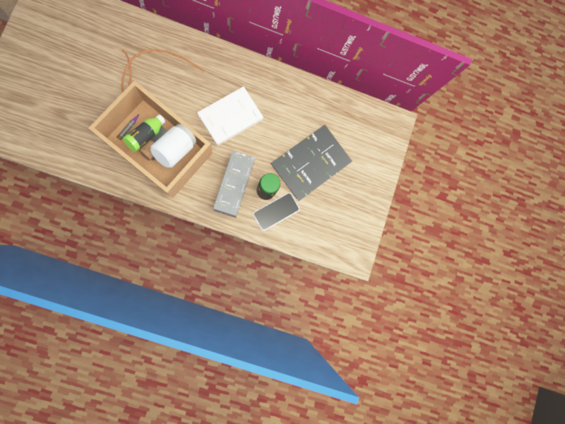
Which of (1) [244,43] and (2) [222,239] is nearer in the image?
(1) [244,43]

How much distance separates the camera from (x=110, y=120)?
1238 millimetres

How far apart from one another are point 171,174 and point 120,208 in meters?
0.72

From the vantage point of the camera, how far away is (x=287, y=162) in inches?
53.48

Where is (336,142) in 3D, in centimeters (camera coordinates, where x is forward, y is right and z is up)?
(138.8, 18.8, 24.2)

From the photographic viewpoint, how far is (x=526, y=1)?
7.572ft

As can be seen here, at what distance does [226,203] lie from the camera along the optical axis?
1.26m

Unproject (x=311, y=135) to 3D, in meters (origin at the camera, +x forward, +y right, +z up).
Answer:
(1.379, 0.099, 0.265)

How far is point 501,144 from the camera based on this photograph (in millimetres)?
2191

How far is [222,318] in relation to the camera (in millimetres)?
1729

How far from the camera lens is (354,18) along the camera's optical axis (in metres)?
1.15

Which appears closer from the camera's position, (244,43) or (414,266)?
(244,43)

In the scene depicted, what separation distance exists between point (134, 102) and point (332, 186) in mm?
713

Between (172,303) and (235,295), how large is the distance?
0.34 metres

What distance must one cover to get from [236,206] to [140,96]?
477 millimetres

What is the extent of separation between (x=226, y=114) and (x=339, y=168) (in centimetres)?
42.6

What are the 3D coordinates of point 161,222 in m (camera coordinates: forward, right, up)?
(1.916, -0.582, -0.049)

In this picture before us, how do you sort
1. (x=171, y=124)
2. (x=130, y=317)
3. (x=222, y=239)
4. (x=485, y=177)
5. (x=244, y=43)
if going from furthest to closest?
(x=485, y=177), (x=222, y=239), (x=244, y=43), (x=171, y=124), (x=130, y=317)

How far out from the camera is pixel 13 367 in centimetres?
176.8

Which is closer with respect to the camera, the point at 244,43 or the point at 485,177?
the point at 244,43

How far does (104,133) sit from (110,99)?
134 mm

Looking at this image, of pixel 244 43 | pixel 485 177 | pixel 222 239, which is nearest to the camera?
pixel 244 43

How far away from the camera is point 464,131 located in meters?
2.17
